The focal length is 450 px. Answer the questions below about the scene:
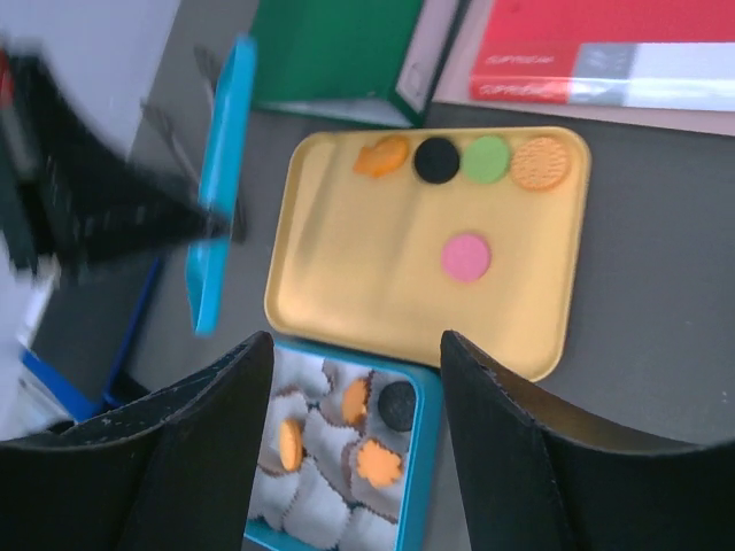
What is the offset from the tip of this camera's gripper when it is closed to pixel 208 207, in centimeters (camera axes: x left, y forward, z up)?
(8.7, 10.8, 6.1)

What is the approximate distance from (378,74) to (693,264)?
0.992 ft

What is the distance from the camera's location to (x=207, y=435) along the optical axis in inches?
3.36

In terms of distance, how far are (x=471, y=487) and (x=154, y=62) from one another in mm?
826

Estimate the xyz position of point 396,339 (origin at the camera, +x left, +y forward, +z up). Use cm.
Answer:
(-2.8, 43.6, -5.8)

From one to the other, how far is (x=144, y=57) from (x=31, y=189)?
65.3 cm

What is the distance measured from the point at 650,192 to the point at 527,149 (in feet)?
0.339

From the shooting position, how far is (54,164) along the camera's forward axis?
0.637 ft

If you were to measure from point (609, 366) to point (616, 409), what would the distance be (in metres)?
0.033

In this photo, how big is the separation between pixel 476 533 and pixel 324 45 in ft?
1.583

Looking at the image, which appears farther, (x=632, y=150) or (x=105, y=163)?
(x=632, y=150)

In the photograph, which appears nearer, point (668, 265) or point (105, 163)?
point (105, 163)

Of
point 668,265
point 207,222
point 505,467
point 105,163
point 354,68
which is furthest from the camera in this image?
point 354,68

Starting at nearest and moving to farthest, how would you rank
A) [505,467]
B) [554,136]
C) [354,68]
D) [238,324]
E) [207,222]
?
[505,467] < [207,222] < [554,136] < [354,68] < [238,324]

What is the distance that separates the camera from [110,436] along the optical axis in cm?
6.6

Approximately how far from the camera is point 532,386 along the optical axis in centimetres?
9.8

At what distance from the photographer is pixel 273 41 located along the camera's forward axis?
1.770 ft

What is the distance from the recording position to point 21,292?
0.687 metres

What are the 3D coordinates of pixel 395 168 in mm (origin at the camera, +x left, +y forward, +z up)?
(-29, 455, 112)

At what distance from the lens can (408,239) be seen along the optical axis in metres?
0.445

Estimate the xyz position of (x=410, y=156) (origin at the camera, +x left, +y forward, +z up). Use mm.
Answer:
(-44, 454, 124)

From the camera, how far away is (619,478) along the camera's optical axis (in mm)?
48

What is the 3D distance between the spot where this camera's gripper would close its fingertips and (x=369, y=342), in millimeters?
302

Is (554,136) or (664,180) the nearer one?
(664,180)

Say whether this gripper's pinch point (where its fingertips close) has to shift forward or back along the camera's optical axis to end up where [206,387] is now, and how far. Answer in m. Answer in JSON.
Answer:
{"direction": "back", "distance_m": 0.055}

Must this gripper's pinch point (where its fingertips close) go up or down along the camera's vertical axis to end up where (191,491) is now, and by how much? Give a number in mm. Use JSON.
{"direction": "down", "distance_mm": 17}

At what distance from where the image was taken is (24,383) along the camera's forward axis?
71.5 cm
